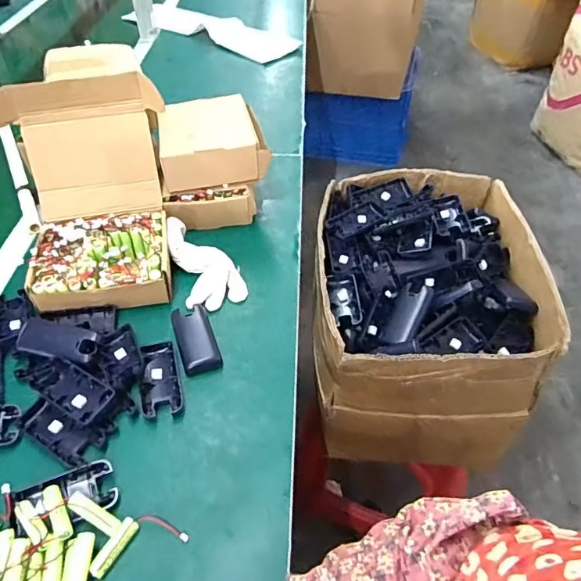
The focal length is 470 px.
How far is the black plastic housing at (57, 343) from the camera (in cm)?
52.0
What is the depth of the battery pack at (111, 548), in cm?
40.3
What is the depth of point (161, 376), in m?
0.507
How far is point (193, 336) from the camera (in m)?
0.543
